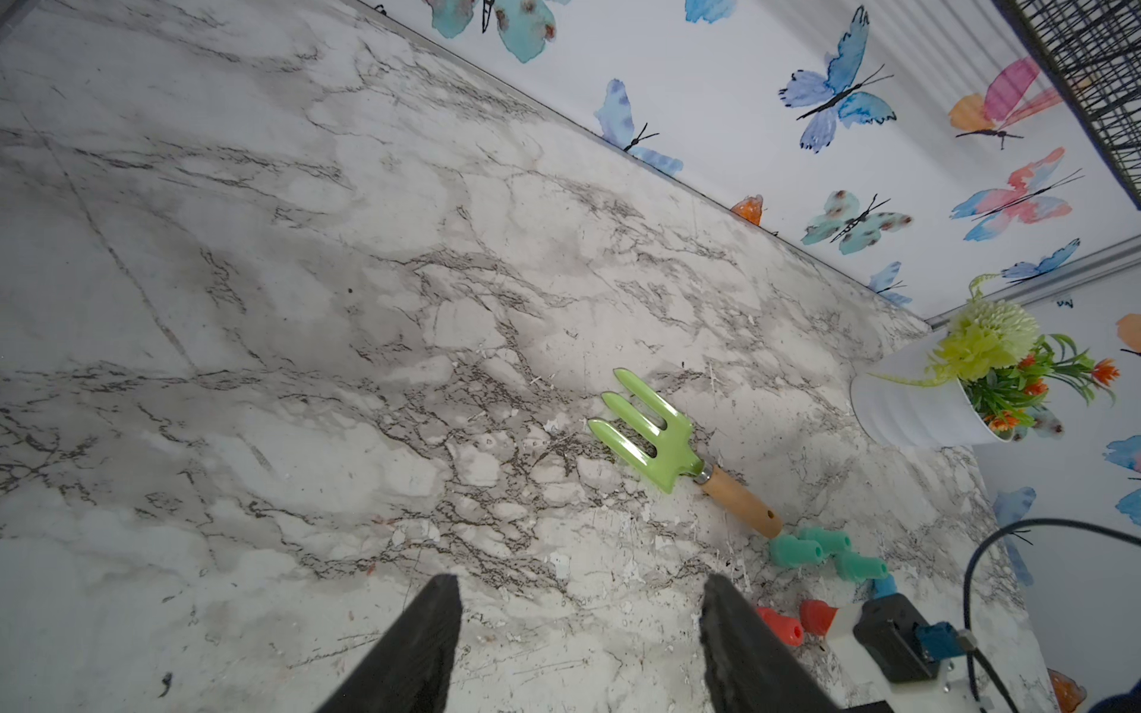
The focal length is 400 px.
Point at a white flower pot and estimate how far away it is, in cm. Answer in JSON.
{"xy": [905, 414], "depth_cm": 46.1}
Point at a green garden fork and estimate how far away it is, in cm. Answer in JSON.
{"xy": [675, 461], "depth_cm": 34.0}
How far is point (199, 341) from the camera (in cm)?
21.9
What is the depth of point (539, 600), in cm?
26.0
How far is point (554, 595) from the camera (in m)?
0.266
